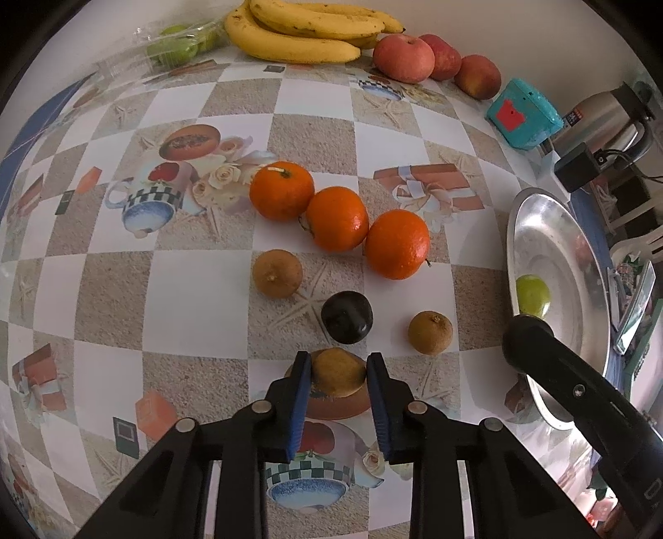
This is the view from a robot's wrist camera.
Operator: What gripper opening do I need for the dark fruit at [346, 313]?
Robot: Somewhere near 2.5 cm.
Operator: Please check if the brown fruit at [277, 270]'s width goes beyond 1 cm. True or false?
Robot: true
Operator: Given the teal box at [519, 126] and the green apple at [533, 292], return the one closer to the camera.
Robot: It's the green apple.
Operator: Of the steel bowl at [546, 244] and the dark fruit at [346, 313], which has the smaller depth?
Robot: It's the dark fruit.
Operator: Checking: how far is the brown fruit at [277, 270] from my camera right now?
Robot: It's 11.9 cm away.
